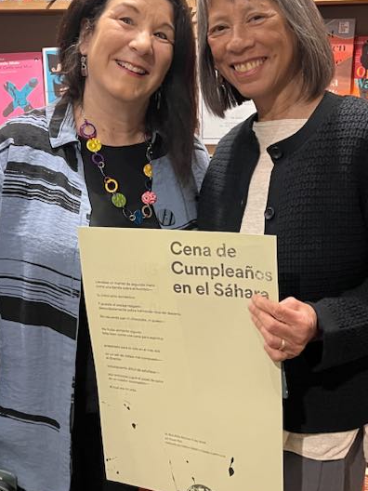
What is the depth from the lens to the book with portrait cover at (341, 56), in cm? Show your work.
Edge pixels: (340, 19), (340, 94)
True span across the view ~ 24.2 cm
Apparent span = 94 - 19 = 75 px
Focal length ~ 640 px
Distance from the camera = focal length * true span / apparent span = 640 * 24.2 / 75 = 206.5 cm
